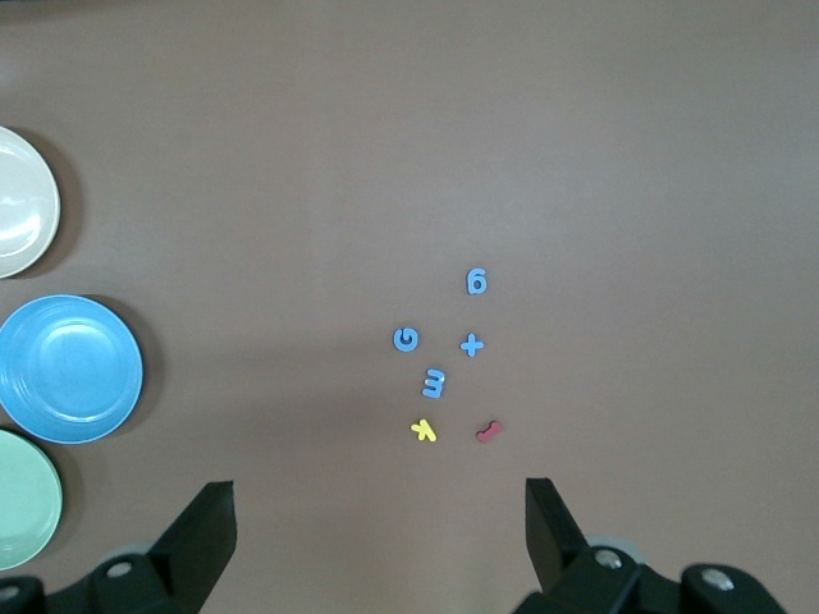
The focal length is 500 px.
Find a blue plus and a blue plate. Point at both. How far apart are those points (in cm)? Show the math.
Blue plus: pixel (474, 344), depth ≈ 65.4 cm
Blue plate: pixel (69, 354), depth ≈ 65.9 cm
Gap across the image ≈ 54.2 cm
Depth gap = 65.9 - 65.4 = 0.5 cm
Total distance = √(gap across the image² + depth gap²) = √(54.2² + 0.5²) = 54.2 cm
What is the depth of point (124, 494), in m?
0.682
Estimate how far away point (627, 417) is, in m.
0.663
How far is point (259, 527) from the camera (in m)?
0.683
